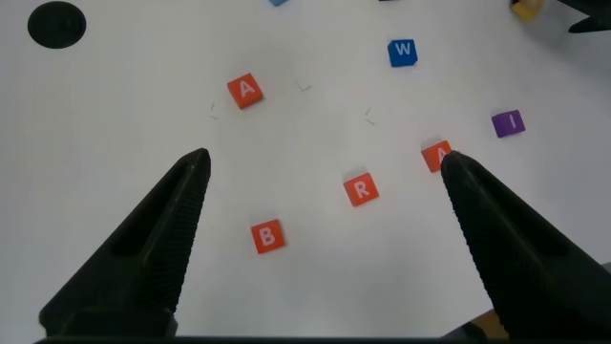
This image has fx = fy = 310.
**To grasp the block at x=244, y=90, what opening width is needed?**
From the image, the width of the block at x=244, y=90 is estimated at 3.0cm.

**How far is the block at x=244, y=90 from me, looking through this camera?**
The depth of the block at x=244, y=90 is 34.5cm.

